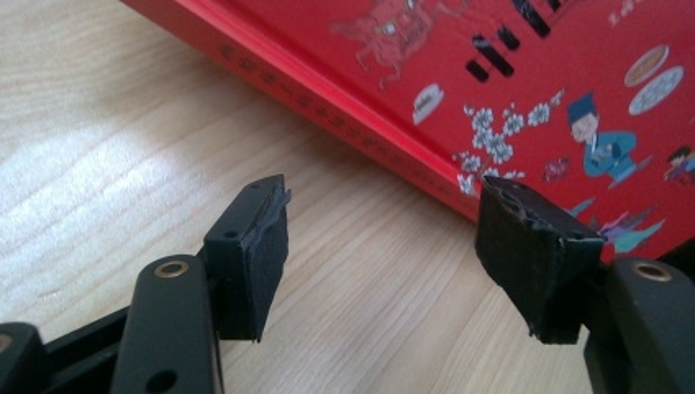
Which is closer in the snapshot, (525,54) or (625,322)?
(625,322)

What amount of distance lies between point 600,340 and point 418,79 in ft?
0.272

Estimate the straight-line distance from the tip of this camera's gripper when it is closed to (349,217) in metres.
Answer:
0.034

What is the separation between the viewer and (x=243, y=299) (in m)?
0.070

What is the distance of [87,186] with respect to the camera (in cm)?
9.7

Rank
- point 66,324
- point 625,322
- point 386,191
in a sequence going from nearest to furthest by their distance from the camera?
point 625,322
point 66,324
point 386,191

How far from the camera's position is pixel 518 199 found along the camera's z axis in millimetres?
86

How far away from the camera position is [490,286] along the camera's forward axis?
18.1 cm

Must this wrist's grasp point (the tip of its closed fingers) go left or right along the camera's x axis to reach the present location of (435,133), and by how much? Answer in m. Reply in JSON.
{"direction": "right", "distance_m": 0.021}

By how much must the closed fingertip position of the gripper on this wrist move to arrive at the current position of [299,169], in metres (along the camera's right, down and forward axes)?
(-0.028, -0.012, 0.025)

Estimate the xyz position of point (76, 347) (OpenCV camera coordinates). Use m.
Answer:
(-0.044, 0.025, 0.058)

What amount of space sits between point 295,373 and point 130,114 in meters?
0.097

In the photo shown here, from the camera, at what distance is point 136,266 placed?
99 mm

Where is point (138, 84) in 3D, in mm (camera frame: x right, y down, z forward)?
(-66, -36, 112)

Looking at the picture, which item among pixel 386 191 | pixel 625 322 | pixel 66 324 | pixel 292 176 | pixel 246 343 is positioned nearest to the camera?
pixel 625 322

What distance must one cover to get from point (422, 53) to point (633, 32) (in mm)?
63

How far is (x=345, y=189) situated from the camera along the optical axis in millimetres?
146

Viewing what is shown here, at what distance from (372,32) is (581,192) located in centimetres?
11.0

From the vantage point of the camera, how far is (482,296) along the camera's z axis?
175 mm

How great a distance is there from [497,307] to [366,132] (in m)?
0.122

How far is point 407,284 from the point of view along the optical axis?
0.494 ft

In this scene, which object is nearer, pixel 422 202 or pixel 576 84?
pixel 576 84

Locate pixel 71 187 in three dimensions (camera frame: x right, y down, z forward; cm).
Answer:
(-7.4, -0.2, 9.5)

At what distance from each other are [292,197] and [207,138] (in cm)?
3.6

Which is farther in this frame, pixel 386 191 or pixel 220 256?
pixel 386 191

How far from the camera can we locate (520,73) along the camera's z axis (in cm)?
11.5

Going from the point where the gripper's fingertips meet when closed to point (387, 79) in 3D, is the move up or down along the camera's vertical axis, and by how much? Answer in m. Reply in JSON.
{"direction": "up", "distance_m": 0.038}
